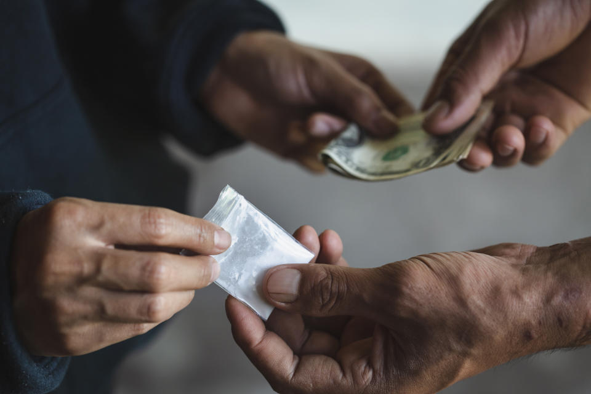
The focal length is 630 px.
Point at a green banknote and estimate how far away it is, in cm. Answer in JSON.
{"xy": [401, 149], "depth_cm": 48.3}
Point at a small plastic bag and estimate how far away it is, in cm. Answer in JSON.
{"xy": [251, 249], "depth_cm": 32.0}
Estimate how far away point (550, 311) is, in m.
0.30
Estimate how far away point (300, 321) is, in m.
0.34
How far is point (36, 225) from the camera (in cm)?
26.8
